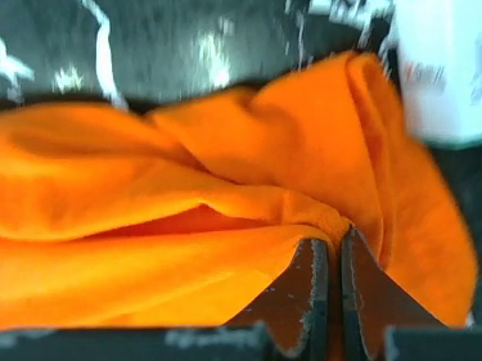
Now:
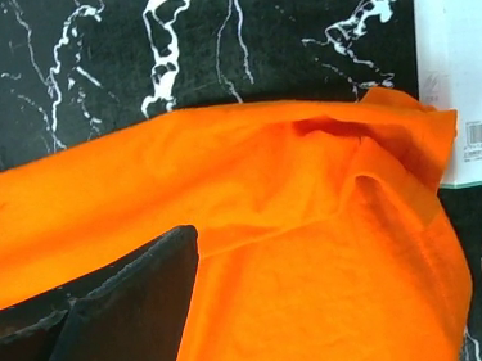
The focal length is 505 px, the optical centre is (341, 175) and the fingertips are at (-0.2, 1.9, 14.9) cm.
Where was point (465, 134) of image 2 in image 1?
[475, 57]
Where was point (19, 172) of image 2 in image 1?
out of view
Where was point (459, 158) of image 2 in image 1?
[462, 98]
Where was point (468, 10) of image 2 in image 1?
out of view
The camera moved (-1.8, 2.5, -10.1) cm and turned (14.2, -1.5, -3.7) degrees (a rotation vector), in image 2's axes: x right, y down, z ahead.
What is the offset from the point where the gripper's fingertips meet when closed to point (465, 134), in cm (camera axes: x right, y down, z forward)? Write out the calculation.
Match in image 1: (475, 57)
Lens distortion: small
With the camera's turn undone = (475, 57) rotated by (-14.2, 1.5, 3.7) degrees = (489, 193)
Parallax in y = 193 - 134 = 59 px
Pixels from centre = 193 - 175 = 18 px
Depth = (focal length * move down - pixels from centre * move ahead) / parallax = (505 * 2.5 - 18 * (-10.1)) / 59 = (1262.5 - (-181.8)) / 59 = 1444.3 / 59 = 24.5 cm
Right of the camera = (x - centre x) * depth / focal length = (465 - 341) * 24.5 / 505 = 6.0 cm
Down from the camera = (y - centre y) * depth / focal length = (134 - 175) * 24.5 / 505 = -2.0 cm
From the fingertips = (right, down, depth) - fingertips = (6.0, -2.0, 24.5) - (-0.2, 1.9, 14.9) = (6.2, -3.9, 9.6) cm
Is that point where the fingertips would close? no
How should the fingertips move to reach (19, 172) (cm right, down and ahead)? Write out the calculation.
Match in image 1: out of view, so can't triangulate
Estimated depth ~ 30.5 cm
Right of the camera ~ -19.7 cm
Down from the camera ~ -0.1 cm
From the fingertips = (right, down, depth) - fingertips = (-19.7, -0.1, 30.5) - (-0.2, 1.9, 14.9) = (-19.5, -2.0, 15.6) cm
Is that point where the fingertips would close? no
